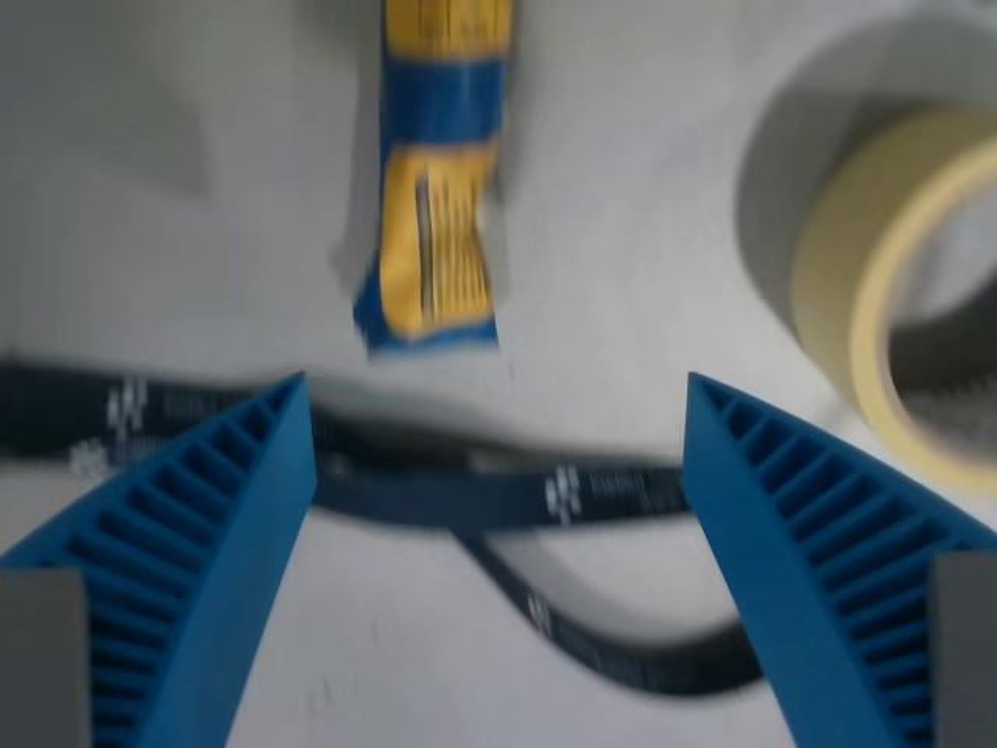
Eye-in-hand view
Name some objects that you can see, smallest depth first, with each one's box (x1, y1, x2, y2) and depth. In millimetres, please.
blue and yellow wrapper: [354, 0, 513, 351], 226 mm
beige masking tape roll: [791, 109, 997, 491], 238 mm
black lanyard: [0, 362, 762, 697], 288 mm

